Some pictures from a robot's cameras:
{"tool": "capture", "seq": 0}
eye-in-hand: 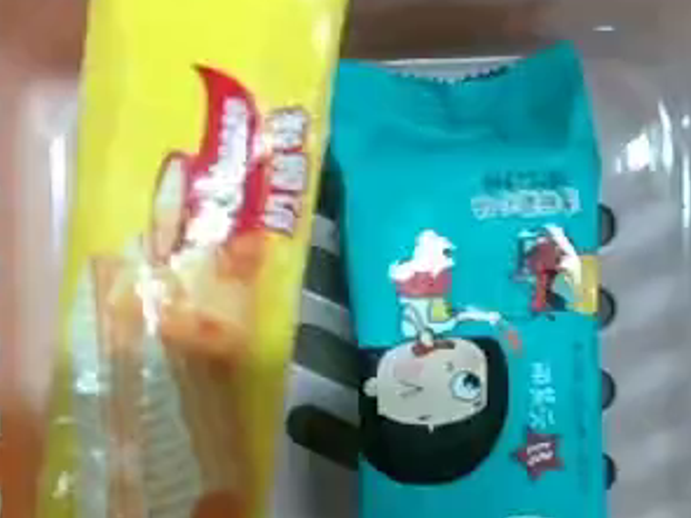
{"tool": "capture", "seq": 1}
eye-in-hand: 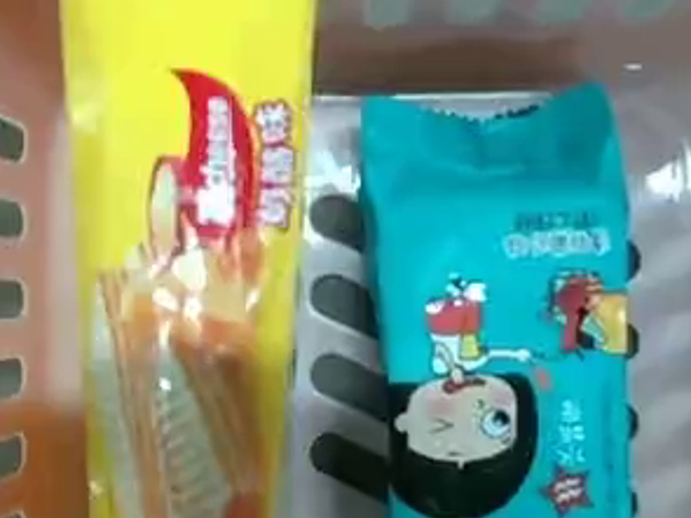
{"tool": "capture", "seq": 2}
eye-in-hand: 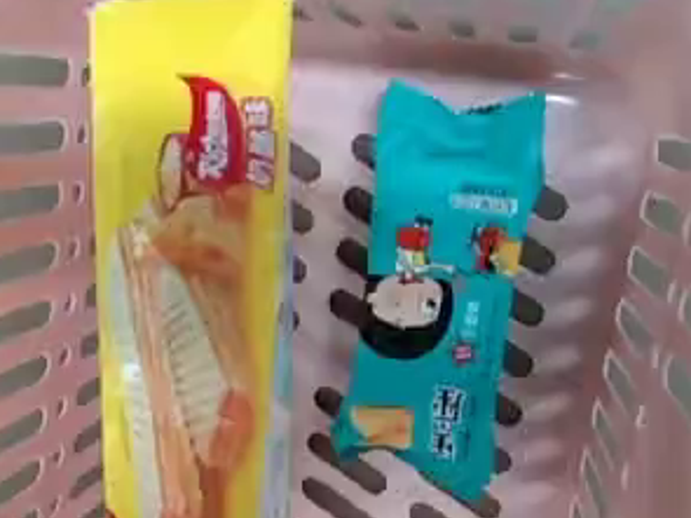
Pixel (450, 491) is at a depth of 33 centimetres.
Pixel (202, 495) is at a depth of 13 centimetres.
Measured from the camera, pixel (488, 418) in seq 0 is 17 centimetres away.
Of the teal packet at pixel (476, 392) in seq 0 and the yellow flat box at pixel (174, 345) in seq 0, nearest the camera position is the yellow flat box.
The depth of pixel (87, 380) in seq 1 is 11 centimetres.
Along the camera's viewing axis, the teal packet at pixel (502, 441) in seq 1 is 17 centimetres out.
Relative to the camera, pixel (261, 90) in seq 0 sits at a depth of 11 centimetres.
